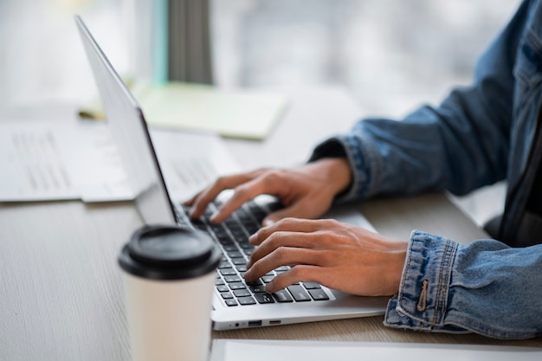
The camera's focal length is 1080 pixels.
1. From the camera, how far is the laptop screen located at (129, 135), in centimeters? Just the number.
115.2
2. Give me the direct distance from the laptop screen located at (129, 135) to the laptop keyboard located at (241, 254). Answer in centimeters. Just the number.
18.9
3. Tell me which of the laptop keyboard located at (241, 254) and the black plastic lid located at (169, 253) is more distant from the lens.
laptop keyboard
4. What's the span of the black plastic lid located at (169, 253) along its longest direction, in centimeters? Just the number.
8.4
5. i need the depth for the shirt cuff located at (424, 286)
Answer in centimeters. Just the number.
110.1
